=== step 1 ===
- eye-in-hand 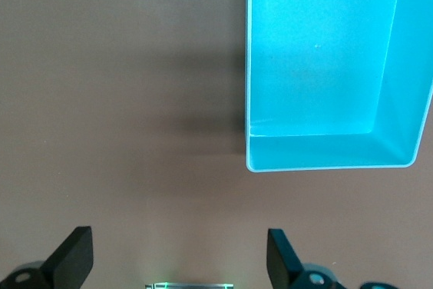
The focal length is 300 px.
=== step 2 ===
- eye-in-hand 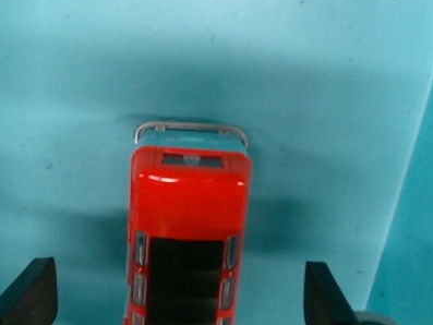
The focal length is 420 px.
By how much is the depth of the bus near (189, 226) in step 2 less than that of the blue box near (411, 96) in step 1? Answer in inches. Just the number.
10.1

